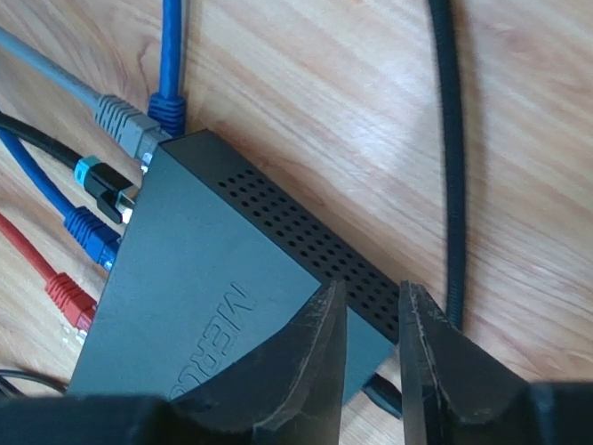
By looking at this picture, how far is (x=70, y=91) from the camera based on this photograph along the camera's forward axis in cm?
23.5

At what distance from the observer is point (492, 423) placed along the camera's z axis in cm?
4.0

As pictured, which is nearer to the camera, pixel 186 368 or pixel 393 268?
pixel 393 268

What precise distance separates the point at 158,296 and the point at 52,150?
0.257ft

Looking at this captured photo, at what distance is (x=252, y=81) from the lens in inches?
7.70

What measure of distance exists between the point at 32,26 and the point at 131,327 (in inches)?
4.99

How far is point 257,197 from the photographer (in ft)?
0.63

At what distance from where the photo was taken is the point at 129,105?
8.38 inches

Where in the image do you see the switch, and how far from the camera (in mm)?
[198,283], 201 mm

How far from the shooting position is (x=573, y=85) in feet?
0.46

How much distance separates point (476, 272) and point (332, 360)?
0.08 meters

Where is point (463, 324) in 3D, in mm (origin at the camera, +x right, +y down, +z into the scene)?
(55, 33, 182)

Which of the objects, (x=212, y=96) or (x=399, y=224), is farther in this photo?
(x=212, y=96)

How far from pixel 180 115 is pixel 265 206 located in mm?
50

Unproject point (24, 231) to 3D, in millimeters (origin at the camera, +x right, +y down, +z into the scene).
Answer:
(-131, 5, 297)

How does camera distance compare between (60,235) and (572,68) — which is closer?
(572,68)

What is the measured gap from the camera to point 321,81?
18.1 centimetres

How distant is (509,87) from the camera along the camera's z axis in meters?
0.15
